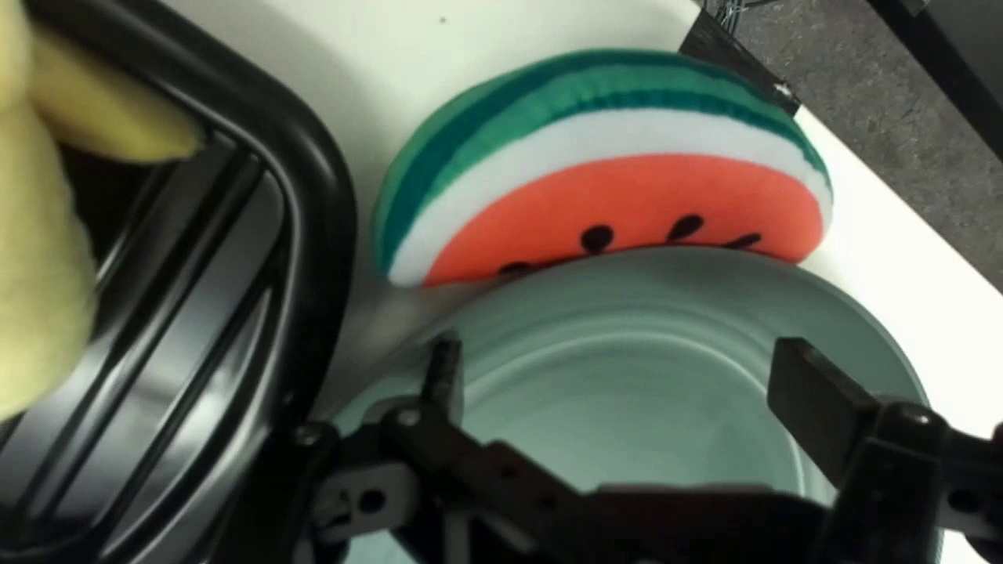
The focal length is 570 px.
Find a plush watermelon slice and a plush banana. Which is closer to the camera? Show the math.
Plush watermelon slice: pixel (614, 150), depth ≈ 14.3 cm
Plush banana: pixel (67, 96), depth ≈ 11.0 cm
Depths: 11.0 < 14.3
Closer to the camera: plush banana
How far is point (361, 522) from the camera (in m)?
0.12
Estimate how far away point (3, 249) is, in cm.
9.1
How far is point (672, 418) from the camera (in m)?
0.20
